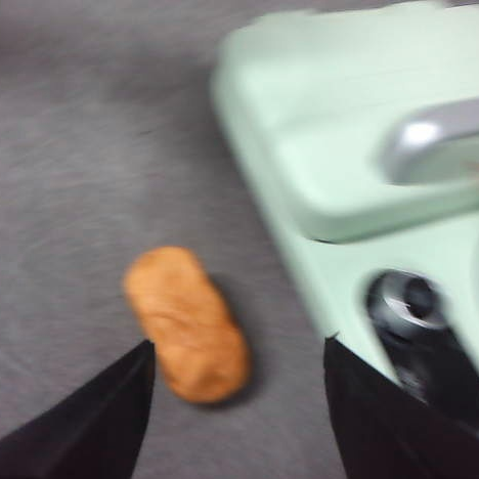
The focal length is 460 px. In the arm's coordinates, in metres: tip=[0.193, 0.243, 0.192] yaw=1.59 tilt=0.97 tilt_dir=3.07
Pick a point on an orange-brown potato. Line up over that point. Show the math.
Orange-brown potato: at (202, 350)
Where the gripper would land: (198, 461)
Error right in the image ≈ -0.003 m
Error up in the image ≈ 0.050 m
Image right, in the arm's axes = (cos(yaw), sin(yaw)) = (cos(1.59), sin(1.59)) = (-0.019, 1.000)
Image up, in the arm's axes = (-sin(yaw), cos(yaw)) = (-1.000, -0.019)
Move = error right * image right + error up * image up = -0.003 * (-0.019, 1.000) + 0.050 * (-1.000, -0.019) = (-0.050, -0.004) m
Goal = tip + move = (0.193, 0.243) + (-0.050, -0.004) = (0.143, 0.239) m
Distance to move = sqrt((-0.050)^2 + (-0.004)^2) = 0.050 m
Lined up before the move (within 0.02 m)? 0.050 >= 0.02, so no
